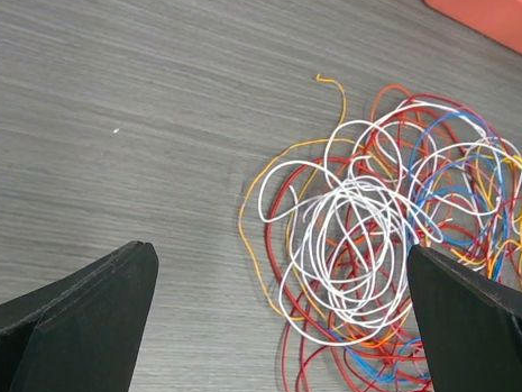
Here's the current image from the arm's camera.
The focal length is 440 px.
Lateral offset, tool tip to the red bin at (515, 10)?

That's 0.22 meters right.

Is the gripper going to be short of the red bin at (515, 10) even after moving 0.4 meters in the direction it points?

No

